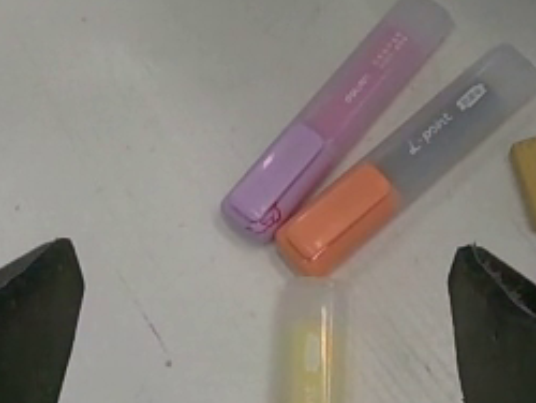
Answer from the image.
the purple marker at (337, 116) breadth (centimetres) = 2
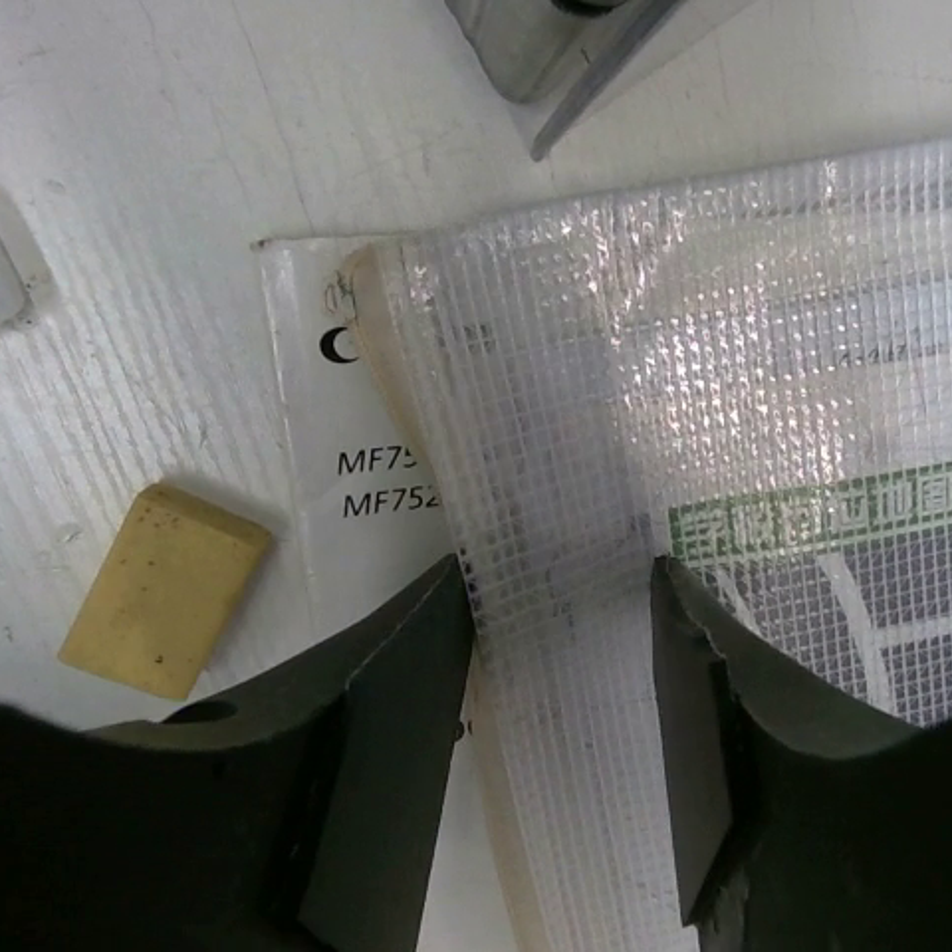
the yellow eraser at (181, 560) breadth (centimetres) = 2
